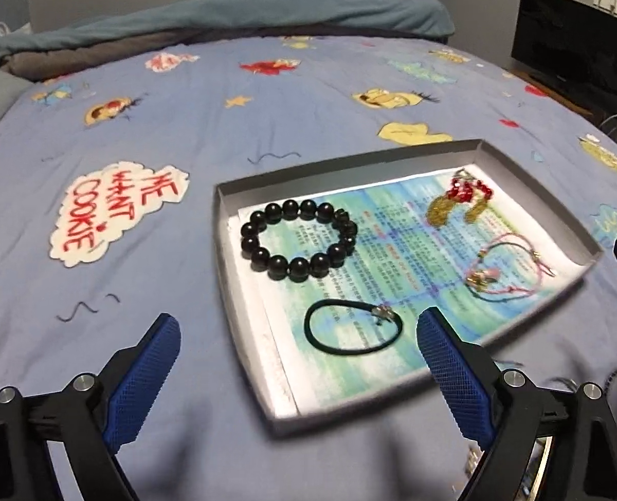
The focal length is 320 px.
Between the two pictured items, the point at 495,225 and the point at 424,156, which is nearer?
the point at 495,225

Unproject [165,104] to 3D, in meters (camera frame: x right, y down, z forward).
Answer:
(-0.238, -0.240, 0.447)

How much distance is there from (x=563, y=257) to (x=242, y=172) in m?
0.332

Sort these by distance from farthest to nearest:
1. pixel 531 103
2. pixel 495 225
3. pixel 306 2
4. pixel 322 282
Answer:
pixel 306 2 → pixel 531 103 → pixel 495 225 → pixel 322 282

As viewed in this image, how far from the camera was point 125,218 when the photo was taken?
0.257 meters

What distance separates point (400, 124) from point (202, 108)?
0.295 meters

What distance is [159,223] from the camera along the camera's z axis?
256 millimetres

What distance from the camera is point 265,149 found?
342mm

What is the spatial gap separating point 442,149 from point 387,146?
0.231 ft

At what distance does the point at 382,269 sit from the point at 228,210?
133 mm

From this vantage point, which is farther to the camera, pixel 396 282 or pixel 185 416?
pixel 396 282

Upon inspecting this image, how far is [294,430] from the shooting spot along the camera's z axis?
148mm

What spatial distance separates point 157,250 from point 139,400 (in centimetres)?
18.0

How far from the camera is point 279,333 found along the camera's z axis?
192 mm

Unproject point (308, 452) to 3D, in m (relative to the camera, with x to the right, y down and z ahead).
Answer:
(0.001, 0.107, 0.143)

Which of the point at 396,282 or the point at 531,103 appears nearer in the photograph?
the point at 396,282

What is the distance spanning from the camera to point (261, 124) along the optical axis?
15.29 inches

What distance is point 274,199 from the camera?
0.270 m

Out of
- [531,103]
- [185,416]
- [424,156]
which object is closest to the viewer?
[185,416]

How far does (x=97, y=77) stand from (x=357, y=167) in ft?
2.460

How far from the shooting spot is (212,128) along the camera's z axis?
0.384 meters

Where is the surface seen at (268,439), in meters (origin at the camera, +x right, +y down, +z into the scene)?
(-0.021, 0.103, 0.148)

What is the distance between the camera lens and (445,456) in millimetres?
135
